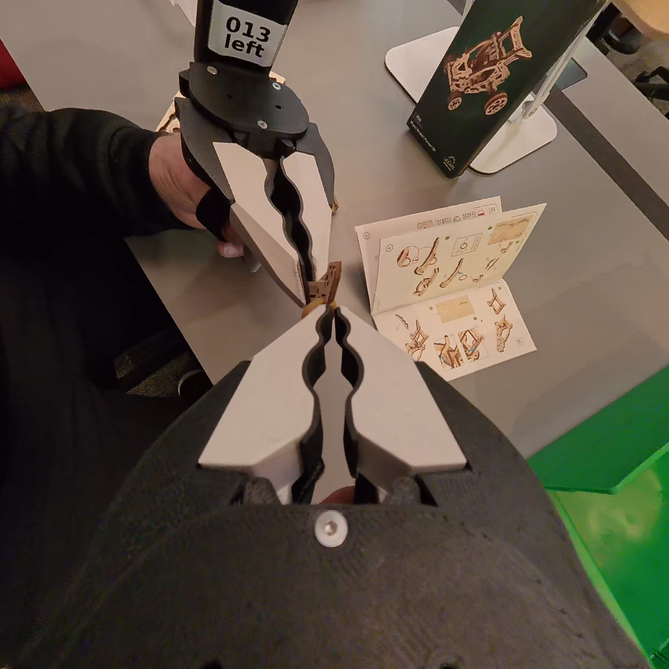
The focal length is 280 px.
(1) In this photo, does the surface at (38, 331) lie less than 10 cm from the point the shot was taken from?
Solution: no
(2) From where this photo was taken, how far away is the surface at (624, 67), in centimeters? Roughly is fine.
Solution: It's 155 cm away.
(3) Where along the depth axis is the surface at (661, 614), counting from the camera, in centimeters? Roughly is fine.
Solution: I'd estimate 25 cm.
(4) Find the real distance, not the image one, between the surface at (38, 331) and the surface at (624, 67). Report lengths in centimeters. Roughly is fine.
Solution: Straight line: 272 cm.
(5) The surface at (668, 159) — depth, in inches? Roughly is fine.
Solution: 16 in from the camera.
